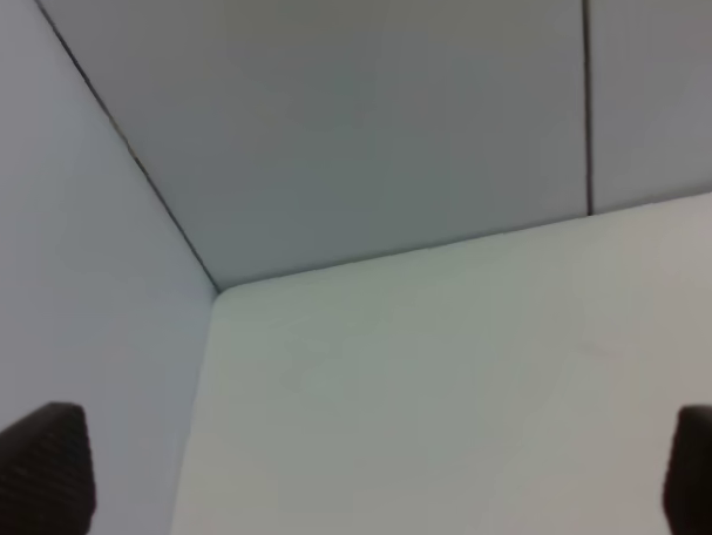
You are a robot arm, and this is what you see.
Find the depth of the point at 232,28. (Unit: centimetres) about 56 centimeters
Distance from camera to the point at 648,422: does it exceed 90 centimeters? no
Estimate, in the real 3D scene, the distance from the point at 62,273 to the point at 205,434. (Unit: centimetres) about 21 centimeters
